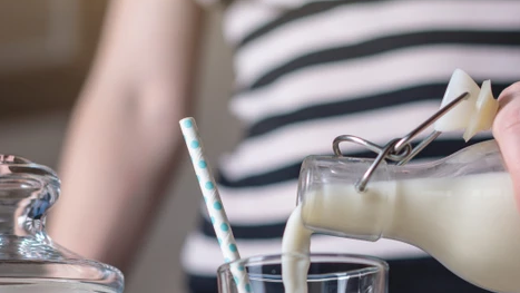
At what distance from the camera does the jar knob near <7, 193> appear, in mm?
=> 667
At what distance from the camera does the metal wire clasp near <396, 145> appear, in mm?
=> 615
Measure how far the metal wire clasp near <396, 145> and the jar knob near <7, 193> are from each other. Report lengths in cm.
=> 17.2
